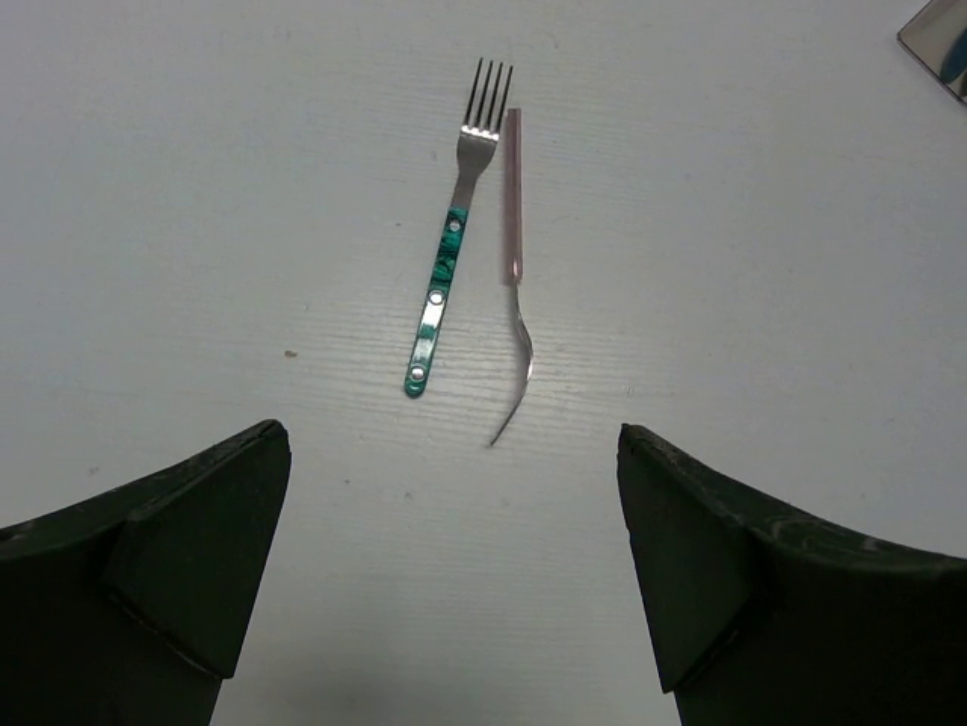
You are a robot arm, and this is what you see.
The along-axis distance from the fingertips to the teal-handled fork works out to 270 millimetres.
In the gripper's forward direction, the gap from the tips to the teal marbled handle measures 171 millimetres.
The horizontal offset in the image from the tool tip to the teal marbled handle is 15 millimetres left.
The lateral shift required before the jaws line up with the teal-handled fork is 7 millimetres right.
